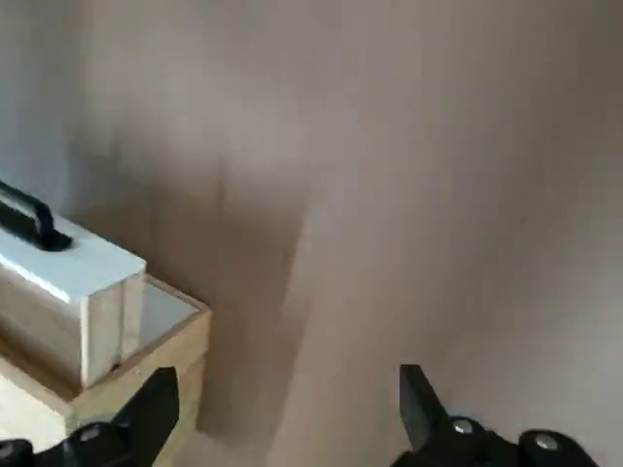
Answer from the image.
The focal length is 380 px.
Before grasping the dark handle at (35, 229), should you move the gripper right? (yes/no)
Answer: No.
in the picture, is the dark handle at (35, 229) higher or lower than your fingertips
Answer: Higher.
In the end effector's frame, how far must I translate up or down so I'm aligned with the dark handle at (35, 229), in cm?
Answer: Up 3.7 cm.
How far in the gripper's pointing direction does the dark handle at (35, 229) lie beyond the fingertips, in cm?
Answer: 20.5 cm.
